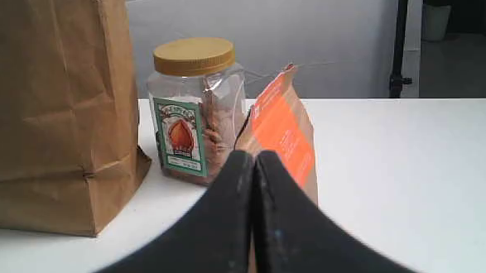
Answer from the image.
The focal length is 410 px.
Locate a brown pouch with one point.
283,131
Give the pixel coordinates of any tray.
not visible
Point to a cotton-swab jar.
cotton-swab jar not found
